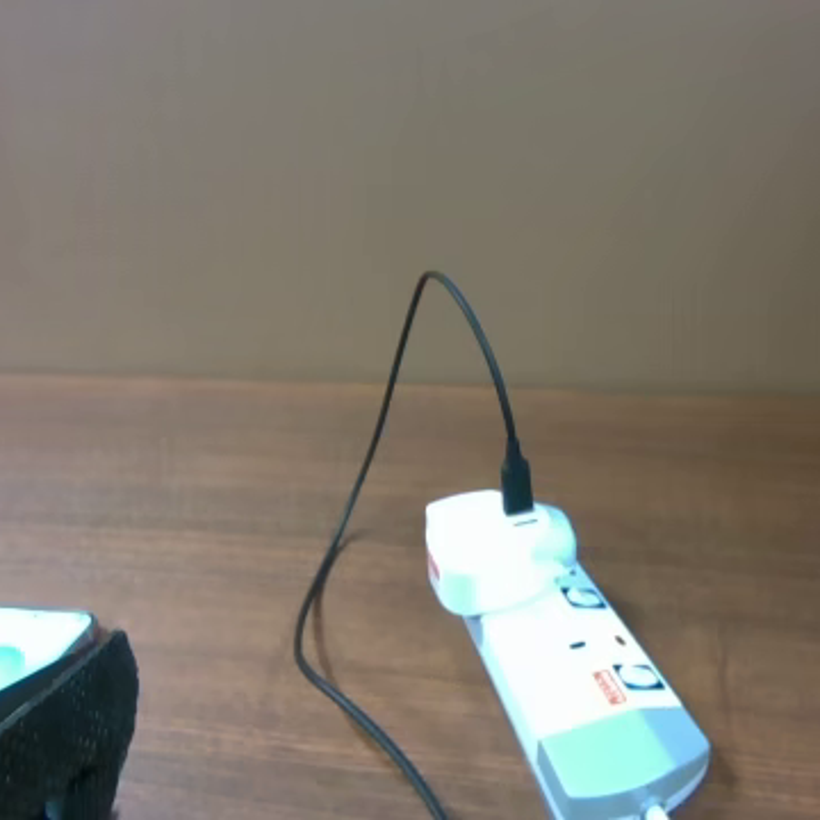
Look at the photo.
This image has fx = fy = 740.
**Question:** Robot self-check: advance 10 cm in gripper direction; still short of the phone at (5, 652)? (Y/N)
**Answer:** Y

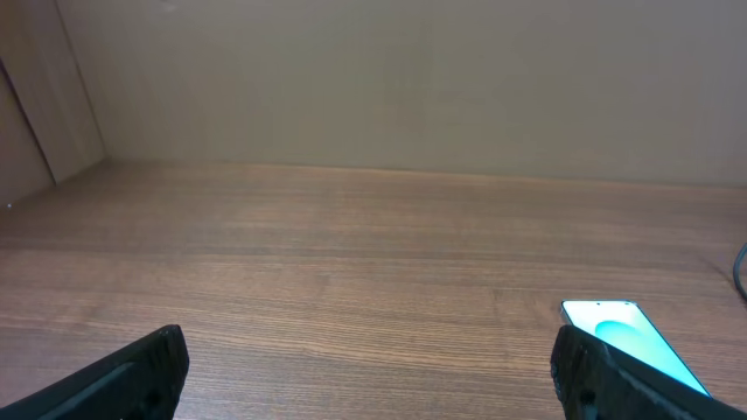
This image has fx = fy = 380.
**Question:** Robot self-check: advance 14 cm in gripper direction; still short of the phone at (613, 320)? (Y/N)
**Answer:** Y

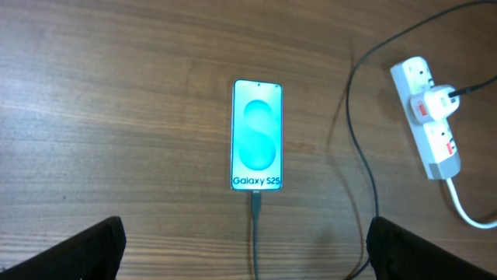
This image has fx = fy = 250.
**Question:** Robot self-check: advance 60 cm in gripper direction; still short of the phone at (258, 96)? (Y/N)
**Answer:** N

